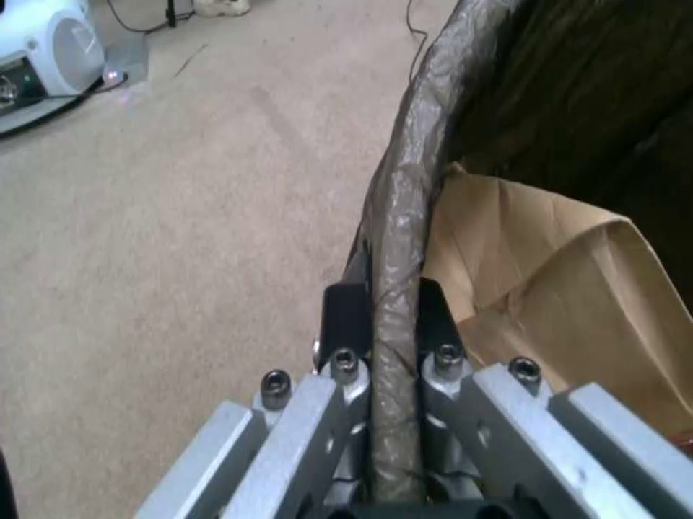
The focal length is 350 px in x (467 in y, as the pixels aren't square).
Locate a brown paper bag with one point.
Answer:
(563, 274)

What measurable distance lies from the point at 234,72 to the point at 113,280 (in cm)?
71.1

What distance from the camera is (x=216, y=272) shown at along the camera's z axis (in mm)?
728

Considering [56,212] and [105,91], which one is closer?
[56,212]

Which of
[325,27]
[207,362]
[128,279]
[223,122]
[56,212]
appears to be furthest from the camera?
[325,27]

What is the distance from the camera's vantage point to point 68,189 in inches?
36.31

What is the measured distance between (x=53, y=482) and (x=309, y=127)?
786 mm

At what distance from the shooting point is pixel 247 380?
0.590 m

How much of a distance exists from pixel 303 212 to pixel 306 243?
7.9 centimetres

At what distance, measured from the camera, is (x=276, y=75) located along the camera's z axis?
46.39 inches

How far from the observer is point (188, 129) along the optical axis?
1039 mm

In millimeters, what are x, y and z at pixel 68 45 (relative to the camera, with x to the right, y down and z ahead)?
(-870, -506, 1102)

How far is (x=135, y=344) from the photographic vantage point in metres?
0.648

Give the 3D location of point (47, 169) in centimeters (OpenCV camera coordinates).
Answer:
(-83.6, -19.0, 98.4)

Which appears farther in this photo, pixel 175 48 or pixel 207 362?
pixel 175 48

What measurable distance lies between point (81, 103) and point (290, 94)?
72.0 centimetres

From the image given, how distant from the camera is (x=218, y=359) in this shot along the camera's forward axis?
61.8 centimetres

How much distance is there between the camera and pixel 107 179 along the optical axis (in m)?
0.938
